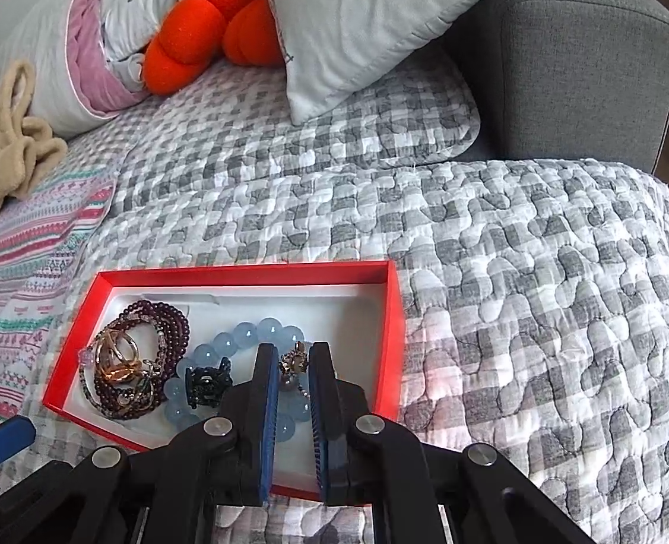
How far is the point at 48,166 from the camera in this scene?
0.630 metres

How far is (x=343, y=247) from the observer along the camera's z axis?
23.5 cm

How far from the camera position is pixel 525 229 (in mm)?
206

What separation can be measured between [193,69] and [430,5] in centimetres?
51.3

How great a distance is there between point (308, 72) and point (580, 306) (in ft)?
1.008

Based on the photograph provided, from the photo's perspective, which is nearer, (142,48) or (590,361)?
(590,361)

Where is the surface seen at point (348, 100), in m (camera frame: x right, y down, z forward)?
(0.019, -0.190, 0.374)

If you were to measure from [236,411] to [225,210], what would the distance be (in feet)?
0.763

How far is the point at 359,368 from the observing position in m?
0.139

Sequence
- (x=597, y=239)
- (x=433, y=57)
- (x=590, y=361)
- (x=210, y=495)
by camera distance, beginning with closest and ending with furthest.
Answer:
(x=210, y=495), (x=590, y=361), (x=597, y=239), (x=433, y=57)

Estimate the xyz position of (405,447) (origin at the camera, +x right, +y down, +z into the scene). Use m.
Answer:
(0.016, 0.038, 0.071)

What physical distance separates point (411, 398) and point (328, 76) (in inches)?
11.60

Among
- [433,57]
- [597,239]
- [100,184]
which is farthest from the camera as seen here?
[100,184]

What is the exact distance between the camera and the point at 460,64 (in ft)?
1.166

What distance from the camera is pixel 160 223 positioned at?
0.310 metres

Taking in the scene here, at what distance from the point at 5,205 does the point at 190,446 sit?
0.924 metres

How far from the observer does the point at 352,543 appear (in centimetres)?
13.0

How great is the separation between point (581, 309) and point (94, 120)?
3.013 feet

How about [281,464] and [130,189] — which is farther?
[130,189]

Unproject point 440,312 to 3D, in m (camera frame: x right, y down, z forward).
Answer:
(0.058, 0.022, 0.192)

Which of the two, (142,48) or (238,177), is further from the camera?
(142,48)

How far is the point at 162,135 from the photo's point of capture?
0.469 meters

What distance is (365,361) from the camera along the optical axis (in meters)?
0.140
